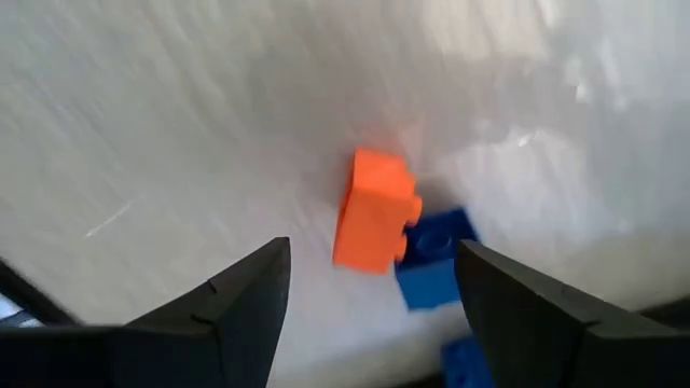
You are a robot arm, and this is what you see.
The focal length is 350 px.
- is the gripper's straight-ahead path more than 1 cm wide of the blue block seen at 432,257?
[a] No [b] Yes
- [b]
- Hey, if the robot just pushed the gripper straight forward, would it end up within 2.5 cm of the orange block seen at 375,210?
[a] Yes [b] No
- [a]
